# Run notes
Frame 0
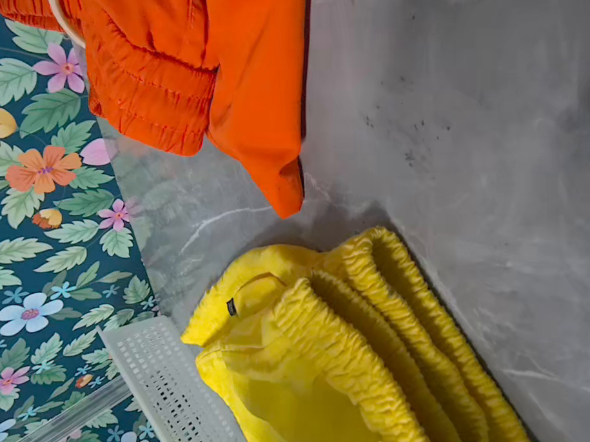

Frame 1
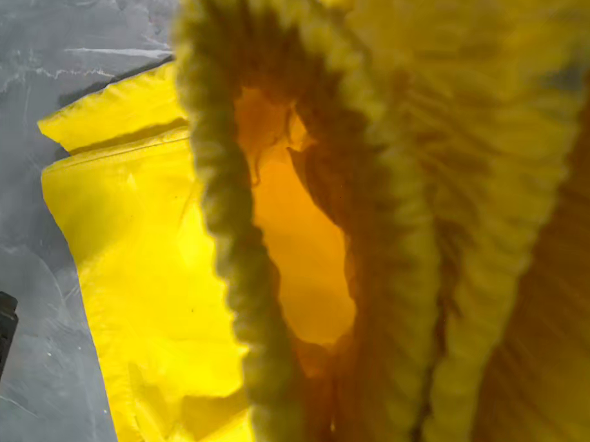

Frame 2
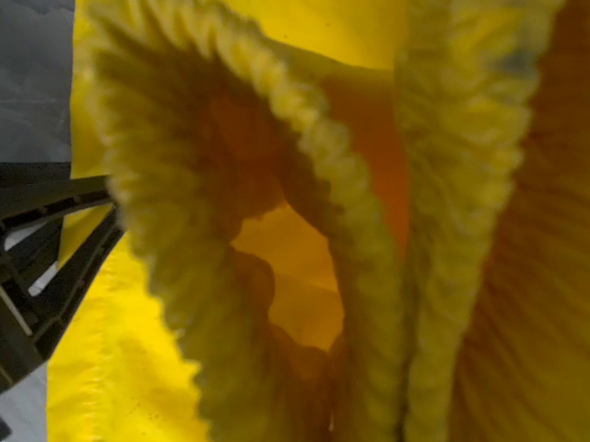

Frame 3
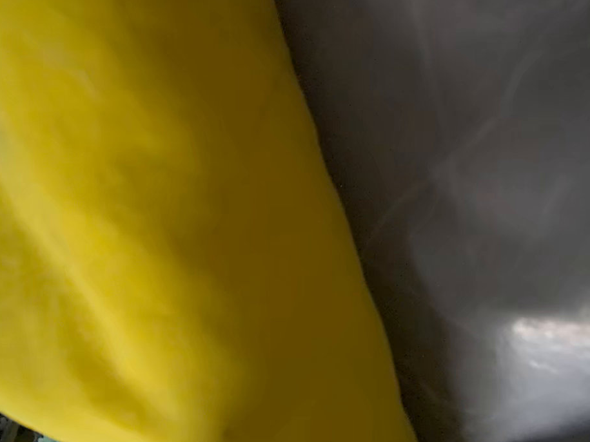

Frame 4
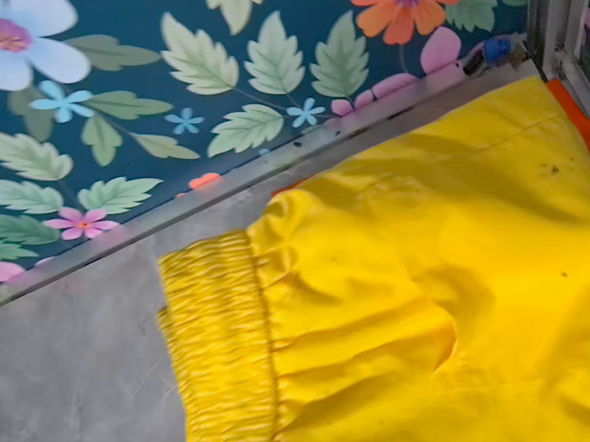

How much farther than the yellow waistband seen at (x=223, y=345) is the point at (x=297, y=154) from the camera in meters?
The front-to-back separation from the yellow waistband seen at (x=223, y=345) back to the point at (x=297, y=154) is 0.160 m.
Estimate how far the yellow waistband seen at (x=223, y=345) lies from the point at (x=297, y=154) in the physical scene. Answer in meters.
As the crow flies, the point at (x=297, y=154) to the yellow waistband seen at (x=223, y=345) is 0.208 m.
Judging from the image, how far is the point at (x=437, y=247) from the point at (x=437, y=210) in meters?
The Euclidean distance from the point at (x=437, y=247) to the point at (x=437, y=210) measures 0.020 m.
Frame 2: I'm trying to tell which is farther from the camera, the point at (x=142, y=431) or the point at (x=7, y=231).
From the camera's viewpoint, the farther of the point at (x=142, y=431) and the point at (x=7, y=231) is the point at (x=142, y=431).
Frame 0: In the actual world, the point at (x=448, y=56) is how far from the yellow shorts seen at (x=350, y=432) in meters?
Straight-line distance, the point at (x=448, y=56) to the yellow shorts seen at (x=350, y=432): 0.139 m.
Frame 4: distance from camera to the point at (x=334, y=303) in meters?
The point at (x=334, y=303) lies at roughly 0.251 m from the camera.
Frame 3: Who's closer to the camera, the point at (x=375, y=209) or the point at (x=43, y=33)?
Between the point at (x=375, y=209) and the point at (x=43, y=33), the one more in the foreground is the point at (x=43, y=33).
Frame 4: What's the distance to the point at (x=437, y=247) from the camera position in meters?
The point at (x=437, y=247) sits 0.233 m from the camera.
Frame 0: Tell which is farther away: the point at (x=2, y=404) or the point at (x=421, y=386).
Out of the point at (x=2, y=404) and the point at (x=421, y=386), the one further from the camera is the point at (x=2, y=404).
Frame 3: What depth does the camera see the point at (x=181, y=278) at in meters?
Looking through the camera, the point at (x=181, y=278) is about 0.074 m away.
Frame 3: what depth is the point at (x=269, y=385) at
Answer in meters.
The estimated depth of the point at (x=269, y=385) from the camera is 0.079 m.
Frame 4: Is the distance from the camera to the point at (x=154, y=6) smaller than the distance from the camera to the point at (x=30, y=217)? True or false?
True
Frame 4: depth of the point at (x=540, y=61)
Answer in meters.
The photo places the point at (x=540, y=61) at a depth of 0.348 m.
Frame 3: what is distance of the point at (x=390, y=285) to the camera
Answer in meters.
Measured from the camera, the point at (x=390, y=285) is 0.092 m away.
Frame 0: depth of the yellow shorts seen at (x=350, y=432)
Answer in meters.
From the lens, the yellow shorts seen at (x=350, y=432) are about 0.174 m away.
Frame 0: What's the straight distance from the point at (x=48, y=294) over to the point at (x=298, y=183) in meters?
A straight line from the point at (x=48, y=294) to the point at (x=298, y=183) would be 0.687 m long.
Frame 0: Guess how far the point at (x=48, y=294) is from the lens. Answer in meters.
The point at (x=48, y=294) is at a depth of 0.774 m.
